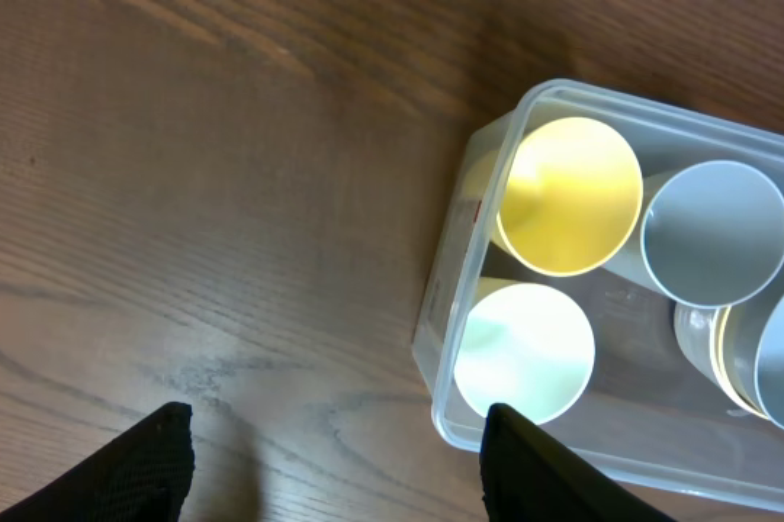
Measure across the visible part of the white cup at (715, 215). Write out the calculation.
True size ~ 7.6 cm
Edge pixels: (676, 300), (740, 164)
Size in pixels = sqrt((740 - 676)**2 + (300 - 164)**2) = 150 px
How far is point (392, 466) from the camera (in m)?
0.34
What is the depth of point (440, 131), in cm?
31.0
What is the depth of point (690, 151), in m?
0.24
